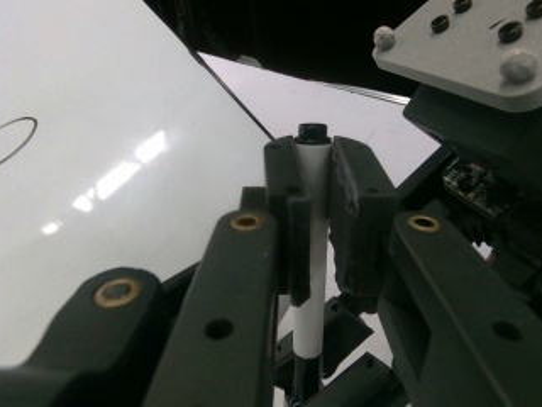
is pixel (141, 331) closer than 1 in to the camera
Nope.
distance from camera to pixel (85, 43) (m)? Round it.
0.22
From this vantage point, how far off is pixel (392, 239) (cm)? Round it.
8
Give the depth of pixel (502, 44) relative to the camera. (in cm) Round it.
7
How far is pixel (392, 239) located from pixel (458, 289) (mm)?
21
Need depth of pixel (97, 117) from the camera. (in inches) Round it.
8
